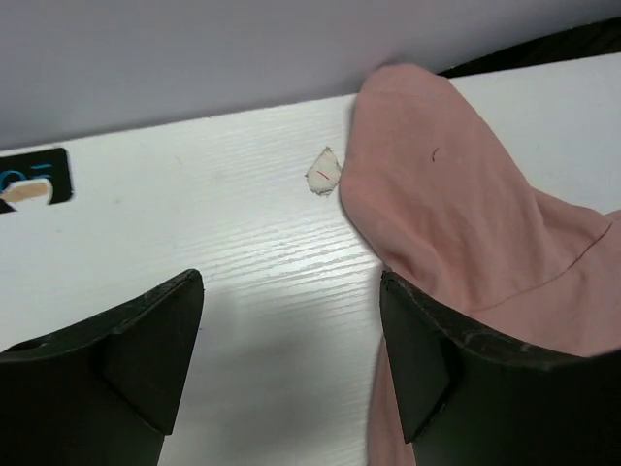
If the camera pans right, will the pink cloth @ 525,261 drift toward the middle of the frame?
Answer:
Yes
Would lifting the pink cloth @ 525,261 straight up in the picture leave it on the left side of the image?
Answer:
No
